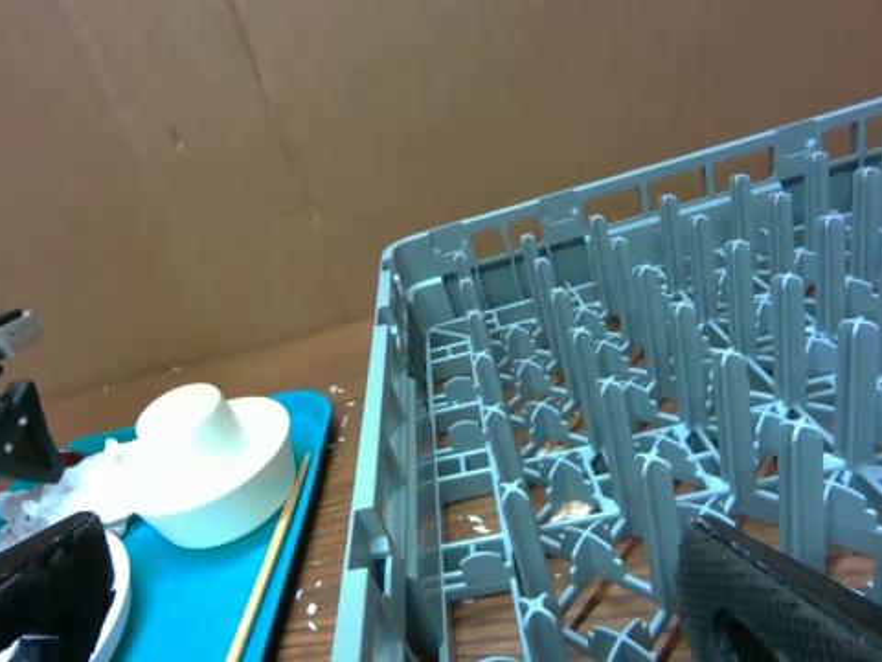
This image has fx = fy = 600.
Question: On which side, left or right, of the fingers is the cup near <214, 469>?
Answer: left

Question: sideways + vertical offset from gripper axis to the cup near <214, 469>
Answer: 11.2 cm left, 16.3 cm down

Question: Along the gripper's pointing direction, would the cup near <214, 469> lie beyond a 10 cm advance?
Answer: yes

